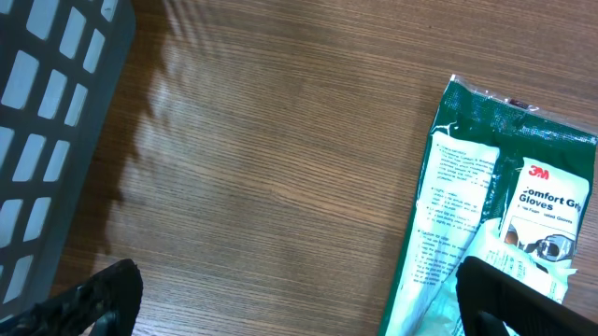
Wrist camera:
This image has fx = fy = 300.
(1) Before grasping the green glove package at (507, 173), should you move the gripper right? Write 1 for yes and 0 for no.
Solution: 1
(2) Given the wrist camera frame, should the end effector be moved up or down to point directly at the grey plastic basket at (65, 36)? Answer in a sentence.
Solution: Per the wrist feed, pointing the jaws at the grey plastic basket at (65, 36) needs a move up.
(3) Along the direction of approach, how far does the grey plastic basket at (65, 36) lie ahead of the tips? Answer in a sentence.
Solution: The remaining forward travel before the fingers are even with the grey plastic basket at (65, 36) is 10.9 centimeters.
(4) How far does the hand have to reach forward to get level with the green glove package at (507, 173)? Answer in a sentence.
Solution: The green glove package at (507, 173) lies ahead of the gripper tips, along the gripper axis, by 13.6 centimeters.
